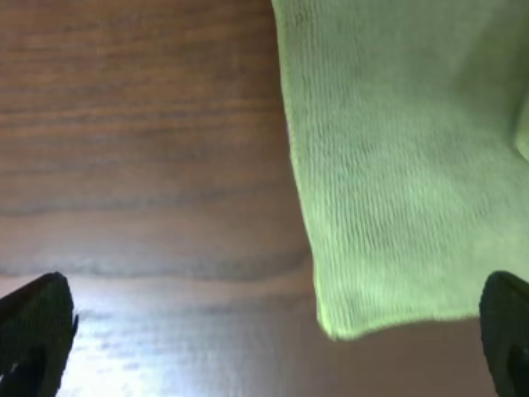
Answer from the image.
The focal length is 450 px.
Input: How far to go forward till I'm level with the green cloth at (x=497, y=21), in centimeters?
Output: 10.5
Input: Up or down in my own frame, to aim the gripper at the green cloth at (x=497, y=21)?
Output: up
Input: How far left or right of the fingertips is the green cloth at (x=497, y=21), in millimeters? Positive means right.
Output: 87
